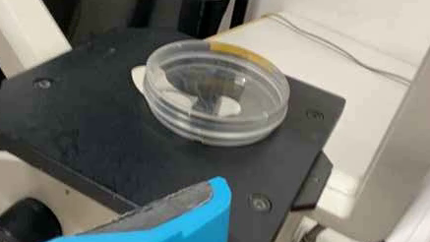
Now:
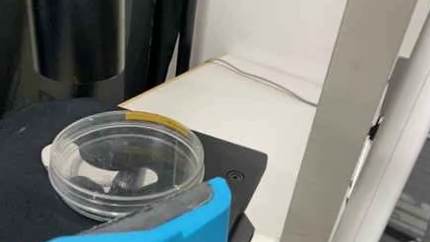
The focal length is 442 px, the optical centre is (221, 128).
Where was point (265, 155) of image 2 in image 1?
[343, 100]
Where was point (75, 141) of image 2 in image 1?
[163, 64]
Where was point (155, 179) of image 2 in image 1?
[238, 110]
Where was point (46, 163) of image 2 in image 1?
[139, 81]
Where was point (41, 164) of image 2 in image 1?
[132, 82]
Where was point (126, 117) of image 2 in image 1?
[211, 48]
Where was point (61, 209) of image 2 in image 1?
[154, 124]
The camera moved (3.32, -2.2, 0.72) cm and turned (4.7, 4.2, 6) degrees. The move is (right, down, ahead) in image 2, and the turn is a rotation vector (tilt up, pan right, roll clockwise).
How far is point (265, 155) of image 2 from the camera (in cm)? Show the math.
In image 1: (343, 100)
Lens distortion: small
Without the rotation = (343, 100) rotated by (-4.7, -4.2, -6) degrees = (307, 126)
Shift in x = 307 - 265 = 42 px
Pixels from centre = 307 - 221 = 86 px
Depth = (focal length · move right - pixels from centre · move ahead) / shift = (442 · 3.32 - 86 · 0.72) / 42 = (1467.44 - 61.92) / 42 = 1405.52 / 42 = 33.5 cm
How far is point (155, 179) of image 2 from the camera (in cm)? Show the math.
In image 1: (238, 110)
Lens distortion: small
Without the rotation = (238, 110) rotated by (-4.7, -4.2, -6) degrees = (206, 146)
Shift in x = 206 - 155 = 51 px
Pixels from centre = 206 - 221 = -15 px
Depth = (focal length · move right - pixels from centre · move ahead) / shift = (442 · 3.32 - (-15) · 0.72) / 51 = (1467.44 - (-10.8)) / 51 = 1478.24 / 51 = 29.0 cm
